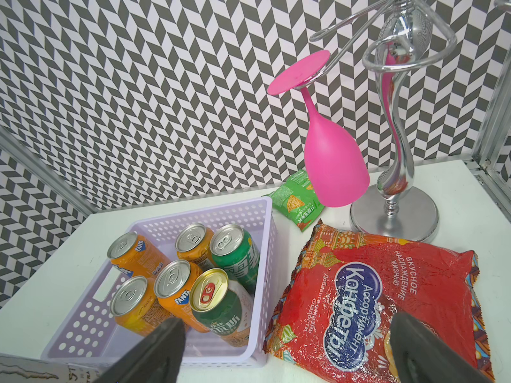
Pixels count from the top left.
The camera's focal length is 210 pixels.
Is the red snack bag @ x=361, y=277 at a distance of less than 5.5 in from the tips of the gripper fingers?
no

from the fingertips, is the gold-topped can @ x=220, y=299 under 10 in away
yes

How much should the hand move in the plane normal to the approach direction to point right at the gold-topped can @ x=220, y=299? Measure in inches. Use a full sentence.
The gripper should go 2.7 in to the left and 5.1 in down.

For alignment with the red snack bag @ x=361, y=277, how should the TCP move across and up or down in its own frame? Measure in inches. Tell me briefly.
Move 4.6 in to the right and 5.2 in down.

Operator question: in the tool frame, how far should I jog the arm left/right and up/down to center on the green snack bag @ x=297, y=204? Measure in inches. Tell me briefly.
It's 1.8 in to the right and 4.7 in down.

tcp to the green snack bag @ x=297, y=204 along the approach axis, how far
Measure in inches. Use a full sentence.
In the gripper's forward direction, the gap from the tips to the green snack bag @ x=297, y=204 measures 13.4 in.

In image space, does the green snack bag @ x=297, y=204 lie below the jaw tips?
No.

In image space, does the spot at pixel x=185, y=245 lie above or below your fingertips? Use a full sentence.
The spot at pixel x=185, y=245 appears above the fingertips in the picture.

